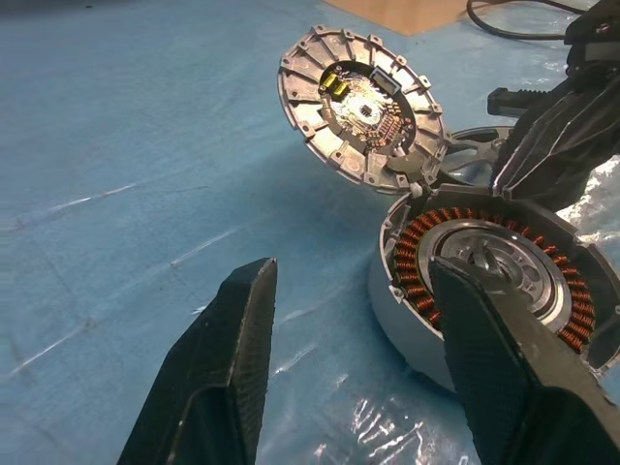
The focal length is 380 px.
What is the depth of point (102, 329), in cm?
14.6
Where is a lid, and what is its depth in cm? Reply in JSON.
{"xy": [366, 115], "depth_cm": 18.3}
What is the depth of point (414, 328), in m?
0.129
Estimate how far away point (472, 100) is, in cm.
32.3
